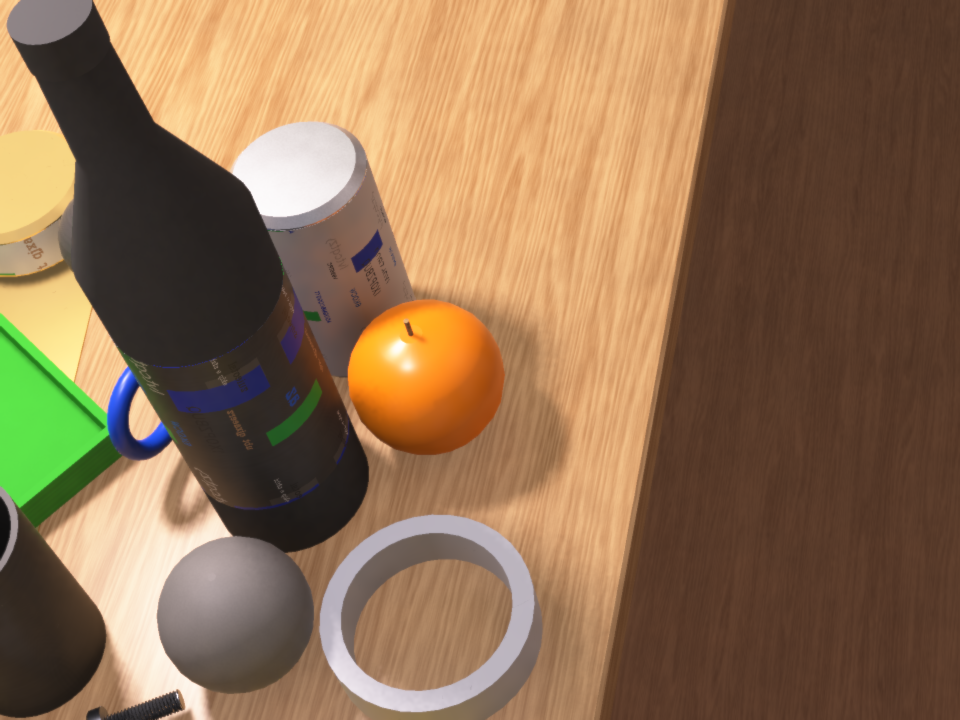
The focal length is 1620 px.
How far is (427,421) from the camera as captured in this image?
73.1 cm

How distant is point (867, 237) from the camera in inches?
69.96

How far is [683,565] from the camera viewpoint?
5.185 feet

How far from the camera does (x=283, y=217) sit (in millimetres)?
717

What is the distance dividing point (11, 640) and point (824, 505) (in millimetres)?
1056

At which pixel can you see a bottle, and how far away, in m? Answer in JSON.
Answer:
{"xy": [194, 296], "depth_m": 0.611}

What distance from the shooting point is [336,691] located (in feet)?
2.333

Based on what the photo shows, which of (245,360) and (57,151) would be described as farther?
(57,151)

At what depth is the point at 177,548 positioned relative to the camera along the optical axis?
2.530 ft

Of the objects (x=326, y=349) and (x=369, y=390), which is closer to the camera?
(x=369, y=390)

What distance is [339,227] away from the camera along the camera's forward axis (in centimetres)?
72.6

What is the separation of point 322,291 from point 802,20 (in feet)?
4.533

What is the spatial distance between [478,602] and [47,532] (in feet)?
0.728

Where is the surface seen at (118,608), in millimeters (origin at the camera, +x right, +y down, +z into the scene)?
(-169, 116, 757)

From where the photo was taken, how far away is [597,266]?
2.711 ft

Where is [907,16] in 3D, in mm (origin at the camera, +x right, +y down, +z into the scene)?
(519, -417, 1965)

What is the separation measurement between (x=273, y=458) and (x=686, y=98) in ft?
1.088

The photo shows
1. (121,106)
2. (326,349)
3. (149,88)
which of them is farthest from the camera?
(149,88)
